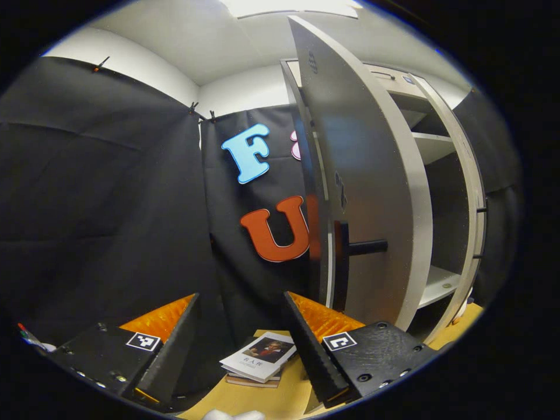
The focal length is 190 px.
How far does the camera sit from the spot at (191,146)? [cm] ~83cm
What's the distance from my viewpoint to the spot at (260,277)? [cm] ~95cm
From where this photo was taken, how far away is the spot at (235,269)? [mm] ~950mm
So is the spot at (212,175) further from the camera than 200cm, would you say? no
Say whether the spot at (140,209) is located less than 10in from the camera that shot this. no
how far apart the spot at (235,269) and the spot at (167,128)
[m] ~0.88m
